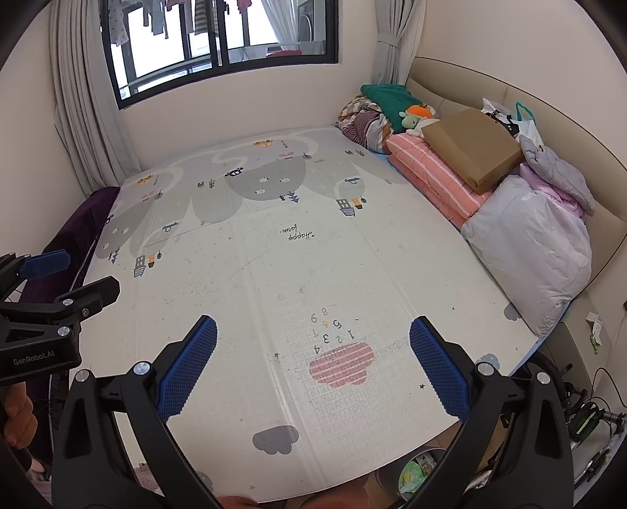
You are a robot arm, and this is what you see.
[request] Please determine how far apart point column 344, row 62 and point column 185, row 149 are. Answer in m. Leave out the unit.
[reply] 1.220
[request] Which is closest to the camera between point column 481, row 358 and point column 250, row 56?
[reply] point column 481, row 358
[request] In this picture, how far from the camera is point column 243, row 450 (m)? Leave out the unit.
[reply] 0.381
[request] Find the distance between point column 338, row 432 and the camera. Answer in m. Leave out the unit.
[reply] 0.416
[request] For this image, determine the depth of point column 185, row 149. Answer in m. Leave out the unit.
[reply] 1.361
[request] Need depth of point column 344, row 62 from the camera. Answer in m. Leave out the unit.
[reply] 1.241
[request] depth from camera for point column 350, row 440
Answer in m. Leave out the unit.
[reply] 0.401
